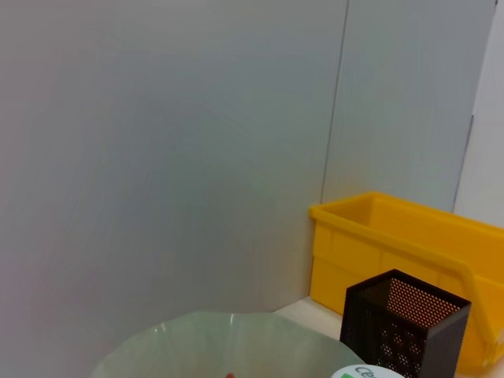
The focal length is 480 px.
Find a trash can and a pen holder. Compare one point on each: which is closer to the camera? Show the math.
Trash can: pixel (394, 245), depth ≈ 48.3 cm
Pen holder: pixel (405, 331), depth ≈ 35.0 cm
Depths: 35.0 < 48.3
Answer: pen holder
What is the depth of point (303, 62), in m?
0.48
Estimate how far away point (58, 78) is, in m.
0.31
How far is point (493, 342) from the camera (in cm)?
42.9
